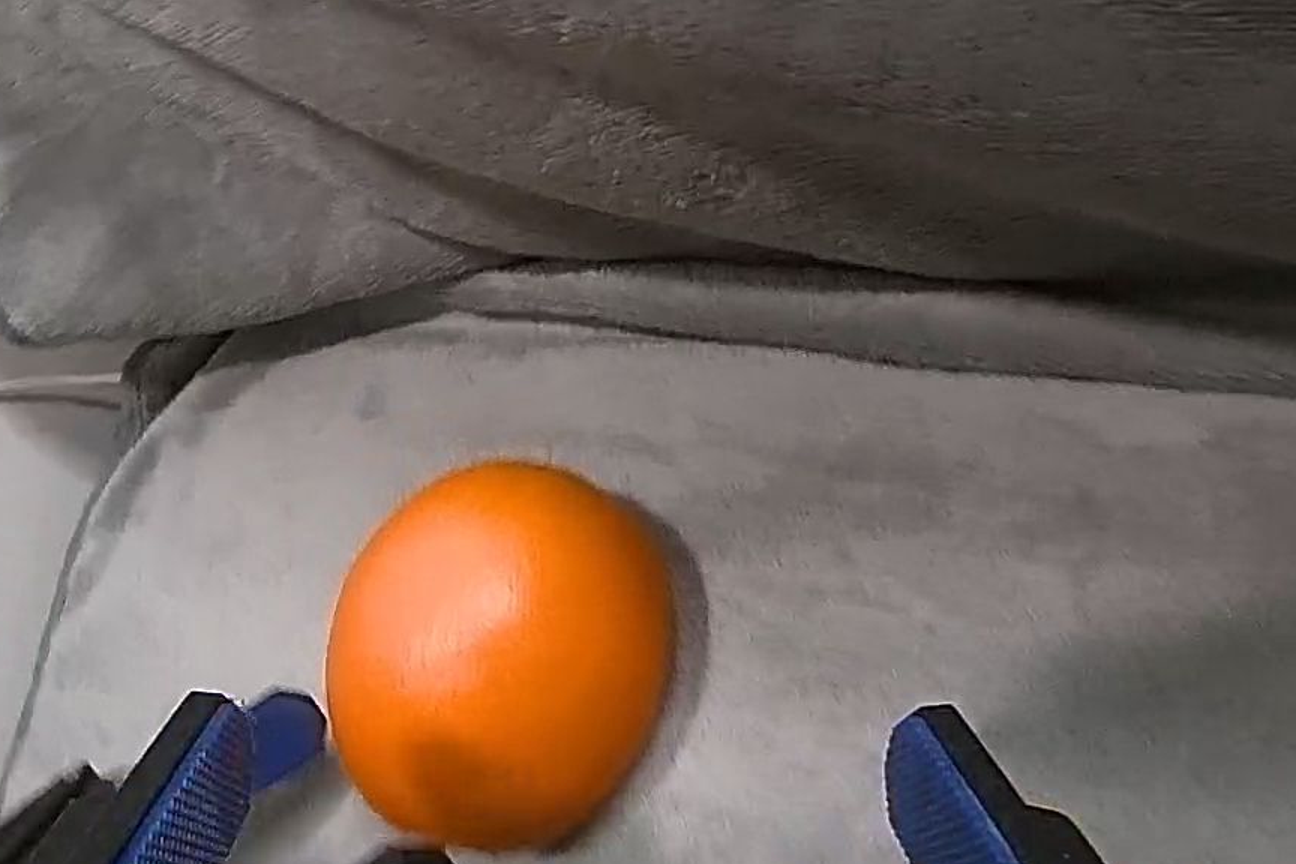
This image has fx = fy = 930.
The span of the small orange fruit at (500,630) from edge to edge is 6.1 cm.
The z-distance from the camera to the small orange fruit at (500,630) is 14.8 cm.
